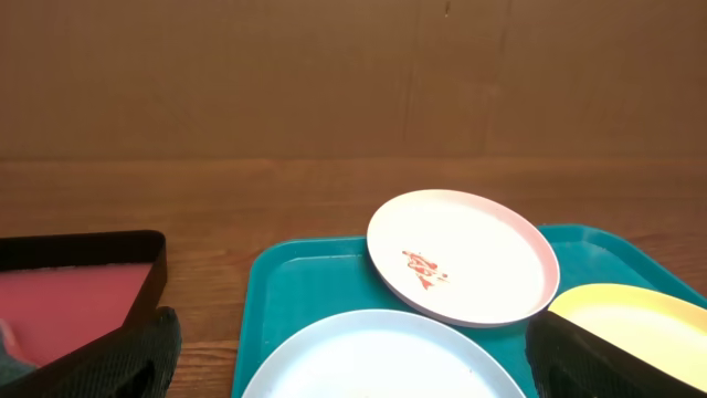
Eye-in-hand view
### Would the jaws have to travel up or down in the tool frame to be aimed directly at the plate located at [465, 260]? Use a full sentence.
In the tool frame, pointing straight at the plate located at [465, 260] requires the gripper to move down.

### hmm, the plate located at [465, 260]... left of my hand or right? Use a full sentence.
With respect to the fingers, the plate located at [465, 260] is located on the right.

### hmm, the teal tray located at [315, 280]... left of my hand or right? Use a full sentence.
With respect to the fingers, the teal tray located at [315, 280] is located on the left.

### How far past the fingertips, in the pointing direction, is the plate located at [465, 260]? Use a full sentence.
The gripper's remaining advance to be level with the plate located at [465, 260] is 23.7 cm.

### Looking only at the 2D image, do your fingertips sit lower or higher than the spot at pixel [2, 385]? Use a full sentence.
In the 2D image, the fingertips appear higher than the spot at pixel [2, 385].

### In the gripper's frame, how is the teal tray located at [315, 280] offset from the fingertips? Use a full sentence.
In the end effector's frame, the offset from the fingertips to the teal tray located at [315, 280] is 3.8 cm left, 15.1 cm down and 20.8 cm forward.

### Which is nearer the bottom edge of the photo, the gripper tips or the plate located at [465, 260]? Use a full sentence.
The gripper tips are closer to the bottom edge than the plate located at [465, 260].

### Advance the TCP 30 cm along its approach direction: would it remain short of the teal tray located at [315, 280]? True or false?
False.

